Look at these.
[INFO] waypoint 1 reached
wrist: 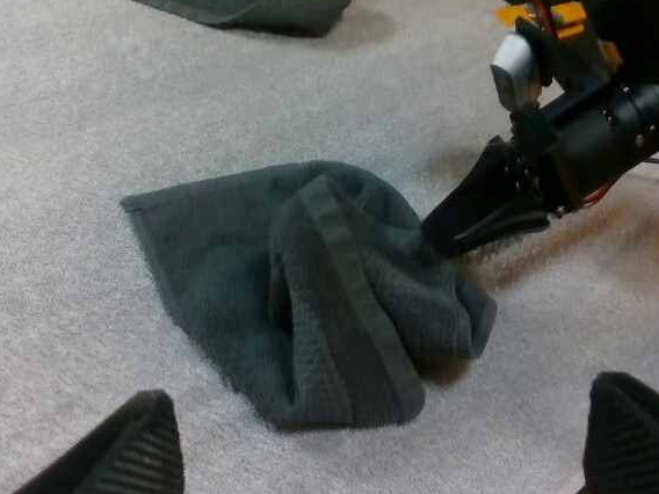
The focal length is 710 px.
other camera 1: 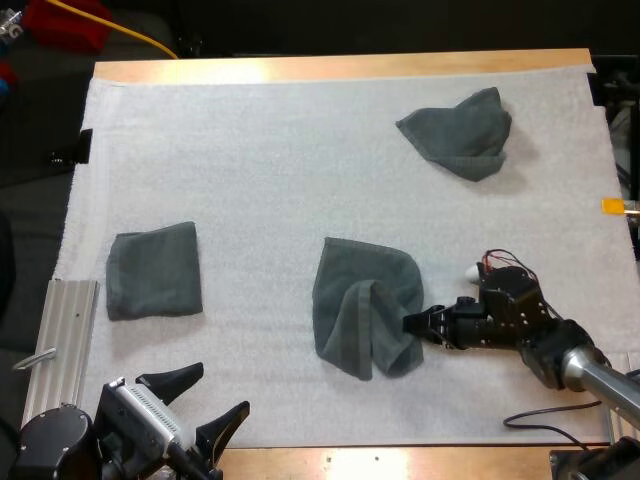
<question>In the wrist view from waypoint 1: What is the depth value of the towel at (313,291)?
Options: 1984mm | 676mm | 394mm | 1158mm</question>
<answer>394mm</answer>
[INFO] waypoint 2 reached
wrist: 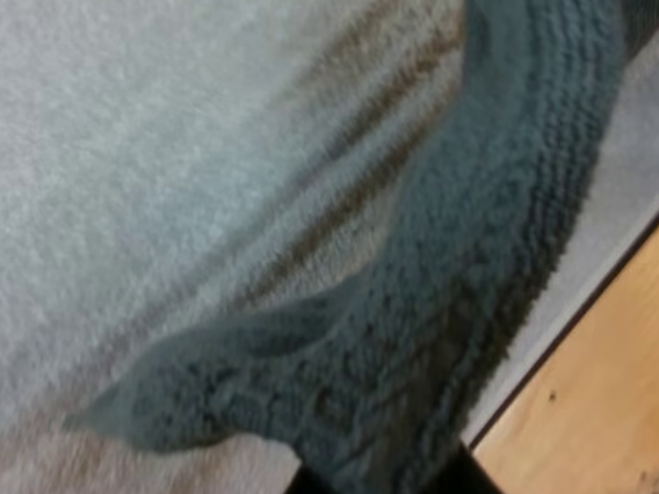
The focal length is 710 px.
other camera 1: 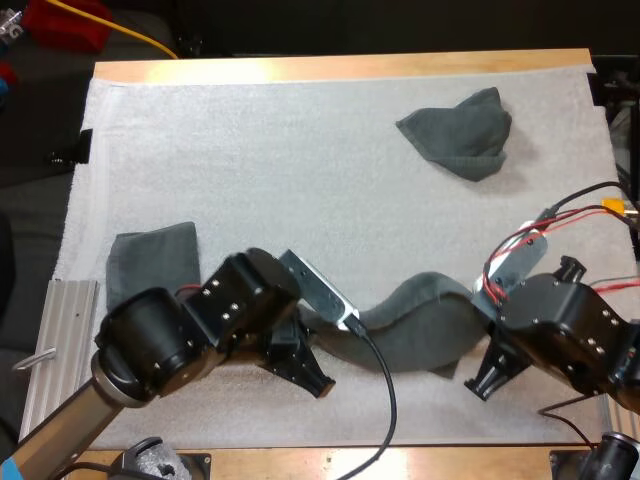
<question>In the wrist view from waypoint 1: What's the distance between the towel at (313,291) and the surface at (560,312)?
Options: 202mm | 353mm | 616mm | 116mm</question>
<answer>202mm</answer>
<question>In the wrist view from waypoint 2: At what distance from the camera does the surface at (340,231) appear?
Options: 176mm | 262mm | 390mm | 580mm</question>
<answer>390mm</answer>
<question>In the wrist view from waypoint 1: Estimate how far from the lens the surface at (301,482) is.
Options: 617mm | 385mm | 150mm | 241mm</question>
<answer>385mm</answer>
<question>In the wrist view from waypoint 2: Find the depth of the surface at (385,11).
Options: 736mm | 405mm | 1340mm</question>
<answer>405mm</answer>
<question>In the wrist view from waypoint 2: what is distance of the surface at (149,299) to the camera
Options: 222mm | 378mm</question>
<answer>378mm</answer>
